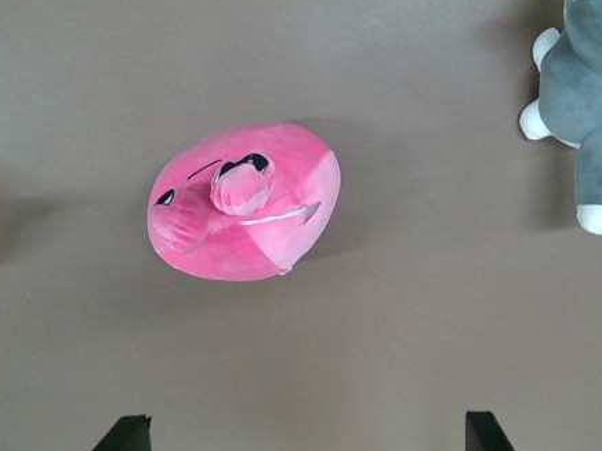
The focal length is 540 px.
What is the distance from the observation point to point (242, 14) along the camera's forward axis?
548 millimetres

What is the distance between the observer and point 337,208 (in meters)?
0.60

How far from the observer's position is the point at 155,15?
55.4 centimetres

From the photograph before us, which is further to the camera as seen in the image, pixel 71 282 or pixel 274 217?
pixel 71 282

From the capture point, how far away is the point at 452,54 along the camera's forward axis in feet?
1.78

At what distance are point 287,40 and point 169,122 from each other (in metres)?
0.15

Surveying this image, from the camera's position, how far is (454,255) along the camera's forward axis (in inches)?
23.66

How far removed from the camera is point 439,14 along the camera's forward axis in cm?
53.4

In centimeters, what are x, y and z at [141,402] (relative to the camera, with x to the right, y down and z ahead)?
(-19.7, 21.9, 67.6)

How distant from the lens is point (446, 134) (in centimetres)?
56.6

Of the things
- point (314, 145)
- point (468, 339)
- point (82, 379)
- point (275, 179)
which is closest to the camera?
point (275, 179)

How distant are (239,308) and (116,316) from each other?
0.15 meters

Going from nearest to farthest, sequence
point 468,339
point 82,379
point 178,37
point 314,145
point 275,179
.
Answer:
point 275,179, point 314,145, point 178,37, point 468,339, point 82,379

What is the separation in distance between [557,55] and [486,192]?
6.29 inches

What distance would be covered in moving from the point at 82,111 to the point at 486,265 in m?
0.48

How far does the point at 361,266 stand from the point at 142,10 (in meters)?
0.35

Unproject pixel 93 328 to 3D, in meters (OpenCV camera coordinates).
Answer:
(-0.246, 0.123, 0.653)

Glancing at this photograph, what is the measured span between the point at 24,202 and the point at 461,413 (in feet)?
1.88

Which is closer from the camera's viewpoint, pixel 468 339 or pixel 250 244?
pixel 250 244

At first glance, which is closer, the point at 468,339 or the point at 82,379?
the point at 468,339

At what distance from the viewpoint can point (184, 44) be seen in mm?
560

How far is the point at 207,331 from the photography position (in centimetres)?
64.5

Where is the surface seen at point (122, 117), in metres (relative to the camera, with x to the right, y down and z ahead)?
(-0.189, -0.115, 0.584)
